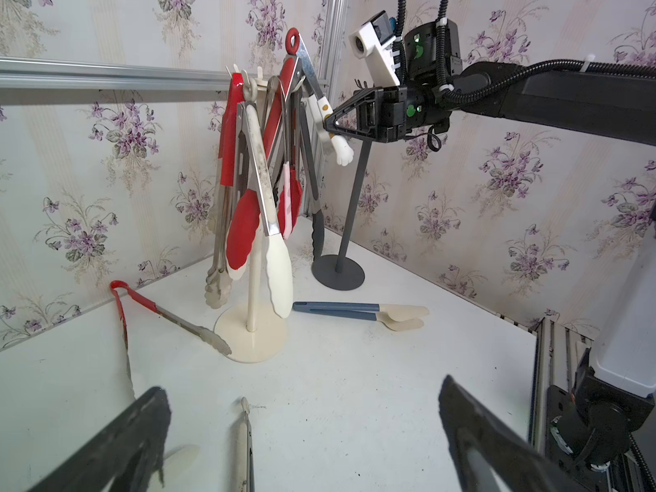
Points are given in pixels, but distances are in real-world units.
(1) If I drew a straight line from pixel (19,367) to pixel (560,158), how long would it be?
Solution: 1052 millimetres.
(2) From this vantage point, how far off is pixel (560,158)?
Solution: 626 millimetres.
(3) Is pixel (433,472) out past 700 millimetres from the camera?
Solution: No.
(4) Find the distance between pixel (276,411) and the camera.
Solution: 419 millimetres.
